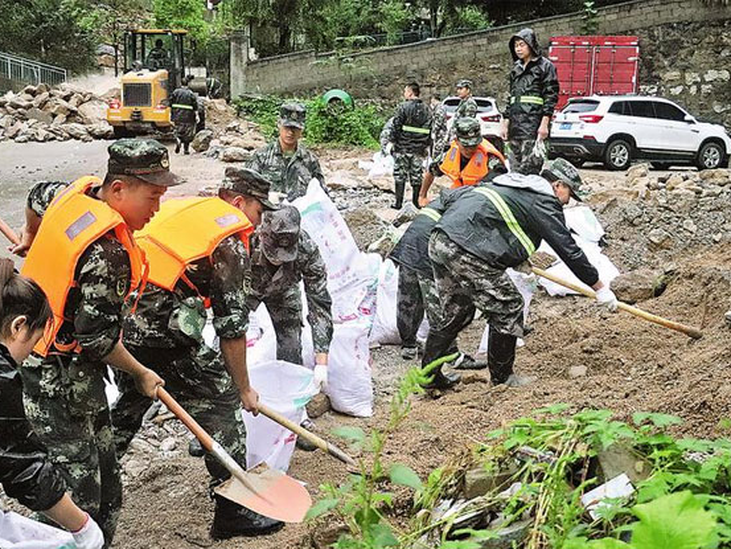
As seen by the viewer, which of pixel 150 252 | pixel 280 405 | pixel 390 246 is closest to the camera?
pixel 150 252

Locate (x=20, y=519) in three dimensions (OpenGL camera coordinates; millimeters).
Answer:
(-1009, -715, -2665)

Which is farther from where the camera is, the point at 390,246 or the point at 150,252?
the point at 390,246

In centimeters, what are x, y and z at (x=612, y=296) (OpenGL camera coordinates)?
(140, -13, -526)

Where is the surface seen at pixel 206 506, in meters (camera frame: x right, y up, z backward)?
(-0.71, -1.04, -4.12)

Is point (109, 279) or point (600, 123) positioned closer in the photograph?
point (109, 279)

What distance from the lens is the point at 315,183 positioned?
19.4ft

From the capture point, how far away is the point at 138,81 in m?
20.1

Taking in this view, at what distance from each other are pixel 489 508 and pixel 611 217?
23.0 ft

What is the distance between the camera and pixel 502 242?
499cm

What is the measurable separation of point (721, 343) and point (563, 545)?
3219 mm

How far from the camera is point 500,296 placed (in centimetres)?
503

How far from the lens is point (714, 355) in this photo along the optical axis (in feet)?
16.1

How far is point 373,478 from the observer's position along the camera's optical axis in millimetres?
2275

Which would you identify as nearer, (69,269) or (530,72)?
(69,269)

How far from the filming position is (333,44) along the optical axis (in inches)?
1021

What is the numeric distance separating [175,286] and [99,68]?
34.0 m

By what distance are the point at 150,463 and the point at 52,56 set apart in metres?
31.9

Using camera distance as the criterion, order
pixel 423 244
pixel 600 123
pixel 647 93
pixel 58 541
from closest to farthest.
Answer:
pixel 58 541 < pixel 423 244 < pixel 600 123 < pixel 647 93

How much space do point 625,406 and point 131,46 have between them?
2022cm

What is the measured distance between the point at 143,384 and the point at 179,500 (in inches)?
42.6

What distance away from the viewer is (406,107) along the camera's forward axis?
36.0ft

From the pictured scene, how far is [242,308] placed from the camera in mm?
3533
